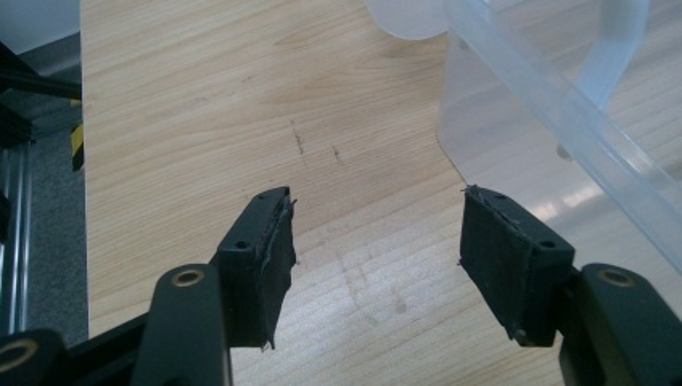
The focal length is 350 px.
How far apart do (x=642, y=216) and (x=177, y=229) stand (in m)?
0.221

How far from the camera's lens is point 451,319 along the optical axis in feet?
0.570

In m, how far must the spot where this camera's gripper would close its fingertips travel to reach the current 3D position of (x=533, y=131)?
0.070

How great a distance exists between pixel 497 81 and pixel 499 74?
0.017 metres

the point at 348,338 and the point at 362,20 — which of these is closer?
the point at 348,338

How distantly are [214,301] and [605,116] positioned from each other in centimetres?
10.8

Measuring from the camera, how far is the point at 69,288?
34.52 inches

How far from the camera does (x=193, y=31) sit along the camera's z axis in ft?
0.985

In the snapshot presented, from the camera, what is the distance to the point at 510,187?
0.538 feet

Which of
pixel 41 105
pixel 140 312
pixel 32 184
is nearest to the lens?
pixel 140 312

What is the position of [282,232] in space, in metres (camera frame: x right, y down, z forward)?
(-0.015, 0.010, 0.088)

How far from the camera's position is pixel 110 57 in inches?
11.81

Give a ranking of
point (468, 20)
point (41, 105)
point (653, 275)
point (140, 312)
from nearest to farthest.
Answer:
point (468, 20), point (653, 275), point (140, 312), point (41, 105)

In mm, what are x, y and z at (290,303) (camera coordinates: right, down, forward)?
(-28, 60, 188)

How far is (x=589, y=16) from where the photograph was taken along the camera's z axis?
249 mm

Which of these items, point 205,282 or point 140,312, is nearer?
point 205,282

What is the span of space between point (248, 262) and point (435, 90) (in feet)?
0.669

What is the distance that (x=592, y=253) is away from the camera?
17.6 cm

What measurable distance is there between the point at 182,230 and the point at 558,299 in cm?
20.4

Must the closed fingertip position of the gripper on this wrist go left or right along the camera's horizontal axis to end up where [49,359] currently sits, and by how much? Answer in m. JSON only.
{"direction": "left", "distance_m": 0.053}

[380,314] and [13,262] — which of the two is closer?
[380,314]

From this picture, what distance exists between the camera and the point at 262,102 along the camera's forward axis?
254mm

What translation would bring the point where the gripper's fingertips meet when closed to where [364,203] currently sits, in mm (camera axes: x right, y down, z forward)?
(4, 5, 96)

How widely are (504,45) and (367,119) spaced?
0.405 feet

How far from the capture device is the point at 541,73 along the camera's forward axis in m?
0.106

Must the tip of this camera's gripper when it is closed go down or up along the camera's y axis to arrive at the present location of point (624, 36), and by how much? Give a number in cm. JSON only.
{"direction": "up", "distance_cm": 4.3}

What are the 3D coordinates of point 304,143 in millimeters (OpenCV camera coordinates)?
(-24, -32, 233)
